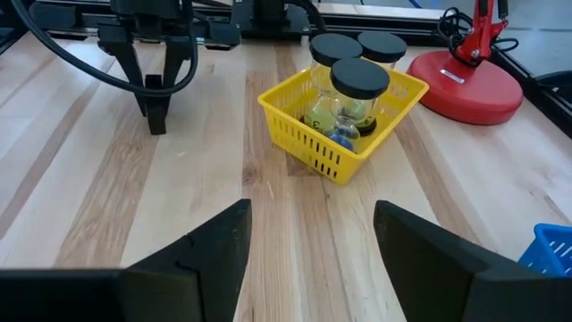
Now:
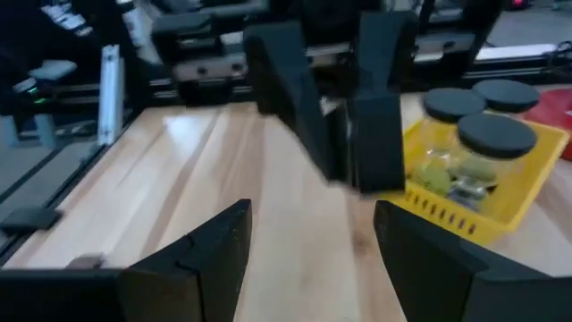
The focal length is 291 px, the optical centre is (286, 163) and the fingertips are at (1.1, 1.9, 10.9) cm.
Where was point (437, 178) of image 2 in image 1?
[323, 118]
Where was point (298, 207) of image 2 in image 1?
[197, 142]
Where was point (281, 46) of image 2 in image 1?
out of view
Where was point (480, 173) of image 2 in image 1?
[351, 111]
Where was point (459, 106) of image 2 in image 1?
[337, 51]
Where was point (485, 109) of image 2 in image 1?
[361, 56]
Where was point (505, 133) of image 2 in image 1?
[366, 76]
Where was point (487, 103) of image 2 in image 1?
[363, 50]
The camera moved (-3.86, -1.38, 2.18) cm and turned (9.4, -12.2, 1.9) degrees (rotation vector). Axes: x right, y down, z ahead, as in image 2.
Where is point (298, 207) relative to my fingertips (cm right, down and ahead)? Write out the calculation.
In image 1: (197, 142)
Lens distortion: small
With the camera's turn undone = (197, 142) rotated by (-9.4, 12.2, -1.9) degrees = (262, 192)
Disparity in x = 262 - 298 = -36 px
Pixels from centre = 262 - 286 = -24 px
Depth = (focal length * move right - pixels from centre * move ahead) / disparity = (291 * (-3.86) - (-24) * 2.18) / (-36) = (-1123.26 - (-52.32)) / (-36) = -1070.94 / (-36) = 29.7 cm
Right of the camera = (x - centre x) * depth / focal length = (298 - 286) * 29.7 / 291 = 1.2 cm
Down from the camera = (y - centre y) * depth / focal length = (207 - 163) * 29.7 / 291 = 4.5 cm
Offset = (right, down, depth) - fingertips = (1.2, 4.5, 29.7) - (1.1, 1.9, 10.9) = (0.1, 2.6, 18.8) cm
Between the fingers? no
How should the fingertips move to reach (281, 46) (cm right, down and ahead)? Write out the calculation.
In image 1: out of view, so can't triangulate
Depth by eye ~ 13.5 cm
Right of the camera = (x - centre x) * depth / focal length = (281 - 286) * 13.5 / 291 = -0.2 cm
Down from the camera = (y - centre y) * depth / focal length = (46 - 163) * 13.5 / 291 = -5.4 cm
Offset = (right, down, depth) - fingertips = (-0.2, -5.4, 13.5) - (1.1, 1.9, 10.9) = (-1.3, -7.3, 2.6) cm
Between the fingers? no
